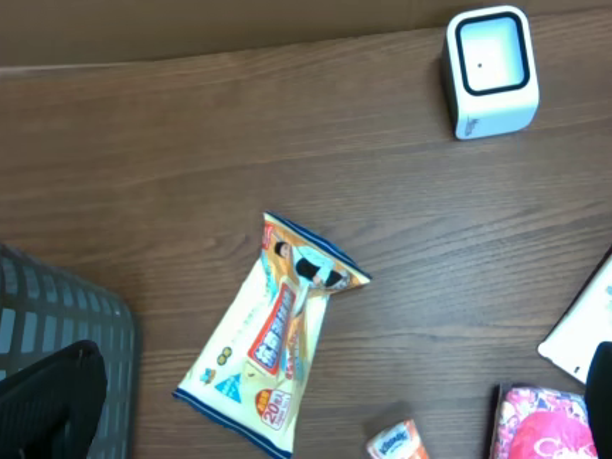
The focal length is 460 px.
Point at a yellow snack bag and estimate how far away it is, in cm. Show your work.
Position in the image: (242, 383)
Edge pixels: (230, 428), (326, 241)
Apparent span = sqrt((326 - 230)**2 + (428 - 241)**2) = 210 px
Physical span ~ 21.0 cm
Depth = focal length * physical span / apparent span = 460 * 21.0 / 210 = 46.0 cm
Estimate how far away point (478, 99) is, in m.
0.496
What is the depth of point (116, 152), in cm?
59.2
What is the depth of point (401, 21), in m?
0.600
